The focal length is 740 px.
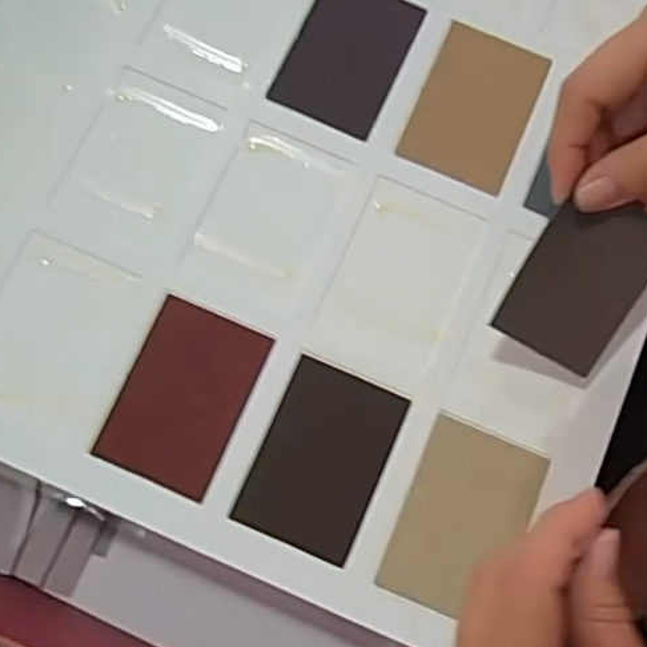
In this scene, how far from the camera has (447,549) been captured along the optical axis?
29.9 cm

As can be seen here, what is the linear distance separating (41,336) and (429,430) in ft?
0.520

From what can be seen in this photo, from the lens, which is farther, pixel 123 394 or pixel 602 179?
pixel 123 394

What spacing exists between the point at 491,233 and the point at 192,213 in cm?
12.6

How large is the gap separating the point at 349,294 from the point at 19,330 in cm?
13.2

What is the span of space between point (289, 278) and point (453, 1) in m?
0.145

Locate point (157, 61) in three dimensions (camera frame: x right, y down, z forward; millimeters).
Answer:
(-72, -116, 319)

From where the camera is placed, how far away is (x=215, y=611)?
34.2 cm

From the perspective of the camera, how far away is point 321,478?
301mm

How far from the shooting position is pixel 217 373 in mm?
304

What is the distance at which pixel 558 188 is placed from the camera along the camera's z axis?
10.76 inches

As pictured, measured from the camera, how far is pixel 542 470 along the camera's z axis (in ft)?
0.979

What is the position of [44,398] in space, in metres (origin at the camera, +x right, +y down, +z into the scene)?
(-0.108, 0.027, 0.305)

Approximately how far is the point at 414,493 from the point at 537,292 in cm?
9.3

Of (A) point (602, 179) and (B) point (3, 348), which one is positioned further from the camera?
(B) point (3, 348)

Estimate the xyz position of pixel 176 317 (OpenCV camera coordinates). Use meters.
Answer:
(-0.058, -0.004, 0.306)

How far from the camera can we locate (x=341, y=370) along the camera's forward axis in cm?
30.2

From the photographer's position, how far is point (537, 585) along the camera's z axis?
21.9 cm

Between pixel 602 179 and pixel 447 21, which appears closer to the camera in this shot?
pixel 602 179

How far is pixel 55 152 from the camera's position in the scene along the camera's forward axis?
31.6cm

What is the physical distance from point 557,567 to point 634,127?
166 millimetres
